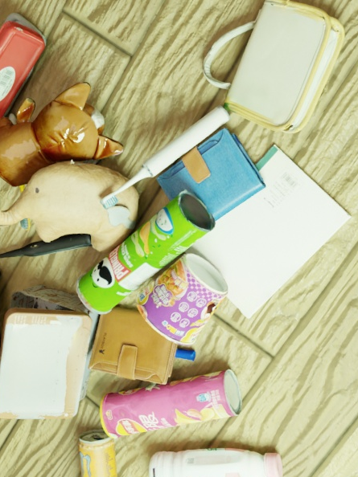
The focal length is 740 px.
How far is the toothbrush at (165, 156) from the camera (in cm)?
105.1
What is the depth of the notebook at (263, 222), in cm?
106.2
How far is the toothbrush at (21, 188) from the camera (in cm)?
120.0
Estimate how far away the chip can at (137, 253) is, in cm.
108.4
